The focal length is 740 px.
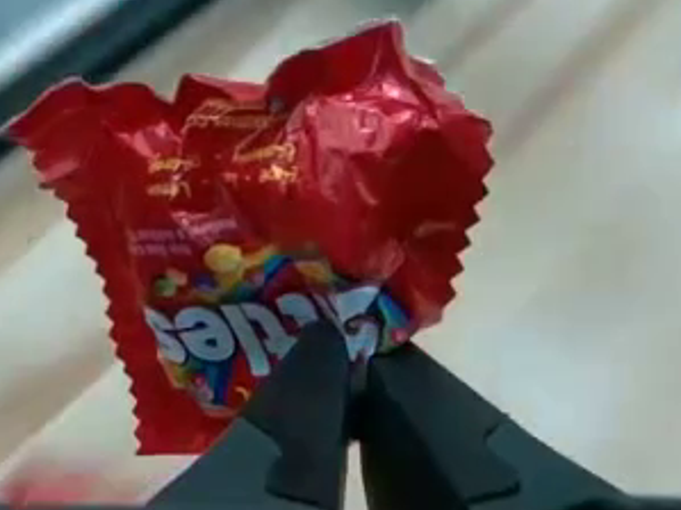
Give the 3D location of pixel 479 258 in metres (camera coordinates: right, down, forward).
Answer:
(0.055, 0.001, 0.302)

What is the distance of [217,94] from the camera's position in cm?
10.7

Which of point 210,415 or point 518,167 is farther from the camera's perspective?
point 518,167

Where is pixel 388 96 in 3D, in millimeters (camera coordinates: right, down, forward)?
(6, -22, 103)

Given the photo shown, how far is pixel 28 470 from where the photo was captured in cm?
25.3

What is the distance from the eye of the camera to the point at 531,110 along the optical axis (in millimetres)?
327

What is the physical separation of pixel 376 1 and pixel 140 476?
22.7cm

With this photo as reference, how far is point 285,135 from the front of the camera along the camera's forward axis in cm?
10.2

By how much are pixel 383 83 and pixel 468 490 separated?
0.060 metres

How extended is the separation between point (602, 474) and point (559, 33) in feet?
0.635

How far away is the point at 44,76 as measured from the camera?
29.3 centimetres

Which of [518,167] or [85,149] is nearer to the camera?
[85,149]

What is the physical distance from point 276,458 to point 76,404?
0.219 meters

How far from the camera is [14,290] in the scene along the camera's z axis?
10.75 inches

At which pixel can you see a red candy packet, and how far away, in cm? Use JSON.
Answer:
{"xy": [272, 208], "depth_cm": 10.0}

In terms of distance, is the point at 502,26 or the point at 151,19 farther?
the point at 502,26

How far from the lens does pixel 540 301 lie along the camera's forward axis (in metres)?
0.298

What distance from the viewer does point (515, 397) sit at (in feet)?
0.932
